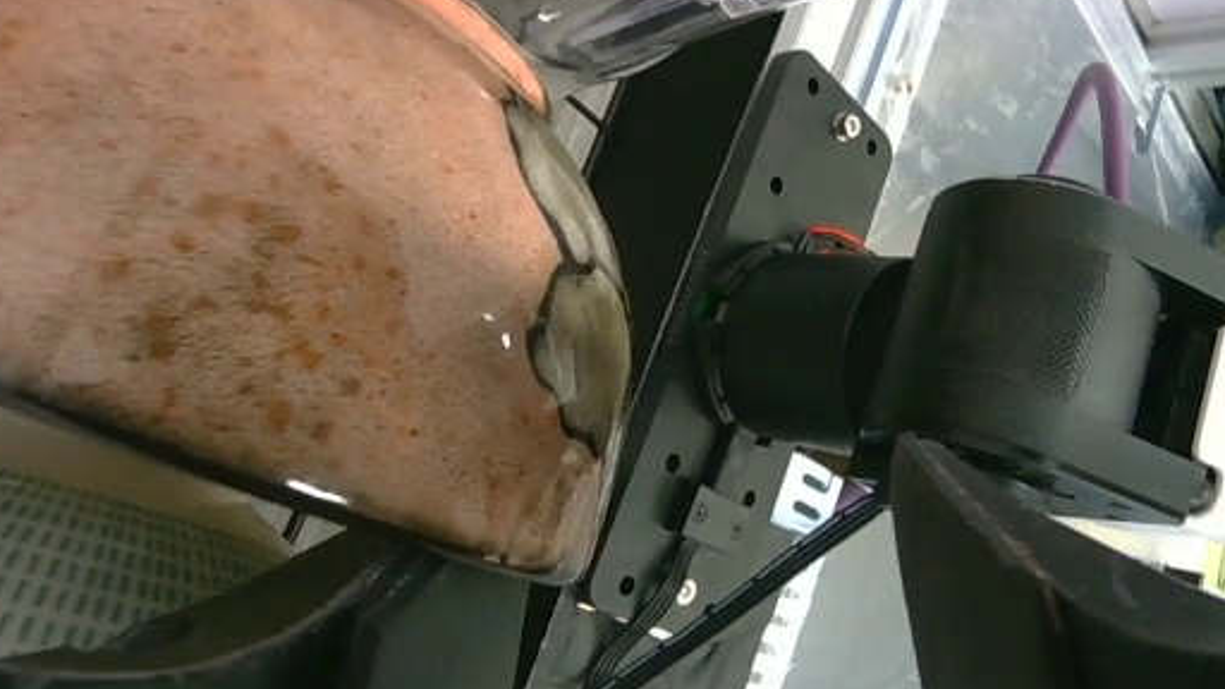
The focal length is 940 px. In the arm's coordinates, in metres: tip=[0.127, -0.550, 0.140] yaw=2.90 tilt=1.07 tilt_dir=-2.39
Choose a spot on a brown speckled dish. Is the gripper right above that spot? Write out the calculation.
Brown speckled dish: pixel (230, 187)
Going straight down, the gripper lands at: (374, 390)
Offset right in the image ≈ -0.075 m
Offset up in the image ≈ 0.035 m
Image right, in the arm's axes = (cos(yaw), sin(yaw)) = (cos(2.90), sin(2.90)) = (-0.971, 0.239)
Image up, in the arm's axes = (-sin(yaw), cos(yaw)) = (-0.239, -0.971)
Move = offset right × image right + offset up × image up = -0.075 × (-0.971, 0.239) + 0.035 × (-0.239, -0.971) = (0.064, -0.052) m
Goal = tip + move = (0.127, -0.550) + (0.064, -0.052) = (0.191, -0.602) m
Distance to move = √(0.064² + (-0.052)²) = 0.082 m
Lined up (within 0.02 m)? 0.082 ≥ 0.02, so no
